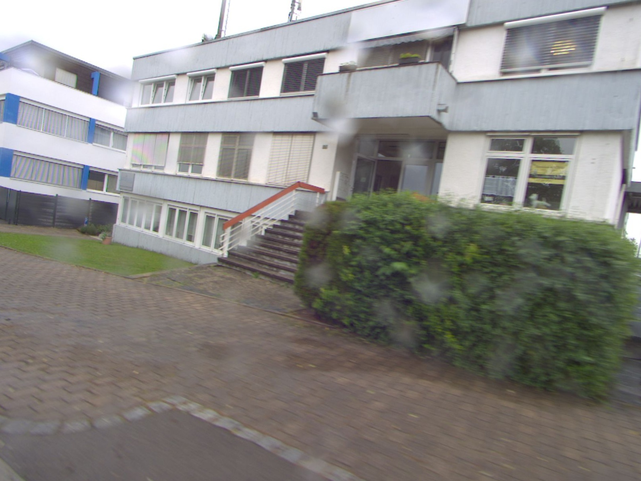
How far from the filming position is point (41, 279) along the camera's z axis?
306 inches

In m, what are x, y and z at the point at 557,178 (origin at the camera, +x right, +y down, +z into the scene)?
(5.79, -1.46, 9.53)

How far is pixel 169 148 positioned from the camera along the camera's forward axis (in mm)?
20203

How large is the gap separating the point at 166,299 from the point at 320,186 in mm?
8010

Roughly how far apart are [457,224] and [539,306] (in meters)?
1.43

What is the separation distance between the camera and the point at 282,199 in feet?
48.5

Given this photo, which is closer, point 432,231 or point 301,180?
point 432,231

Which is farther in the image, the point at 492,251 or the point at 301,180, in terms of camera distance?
the point at 301,180

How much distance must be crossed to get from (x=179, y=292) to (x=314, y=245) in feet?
10.3

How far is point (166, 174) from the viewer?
66.3 feet

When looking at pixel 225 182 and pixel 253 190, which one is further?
pixel 225 182

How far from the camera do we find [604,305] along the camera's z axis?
4.41 m

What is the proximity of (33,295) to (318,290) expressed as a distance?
4575 mm

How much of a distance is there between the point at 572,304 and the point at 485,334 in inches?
41.2

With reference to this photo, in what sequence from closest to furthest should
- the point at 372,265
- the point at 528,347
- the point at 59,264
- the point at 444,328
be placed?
the point at 528,347 < the point at 444,328 < the point at 372,265 < the point at 59,264

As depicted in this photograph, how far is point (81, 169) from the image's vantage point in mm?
28692

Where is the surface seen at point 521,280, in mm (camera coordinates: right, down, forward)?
(2511, 481, 4856)

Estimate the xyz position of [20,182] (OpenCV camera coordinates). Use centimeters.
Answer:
(-1910, -356, 2588)

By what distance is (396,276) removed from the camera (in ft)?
18.9

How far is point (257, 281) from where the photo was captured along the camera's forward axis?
9.15 metres

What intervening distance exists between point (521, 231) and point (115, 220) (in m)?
27.5

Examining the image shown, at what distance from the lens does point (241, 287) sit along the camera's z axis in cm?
839

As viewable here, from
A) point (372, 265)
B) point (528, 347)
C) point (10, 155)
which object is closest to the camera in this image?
point (528, 347)
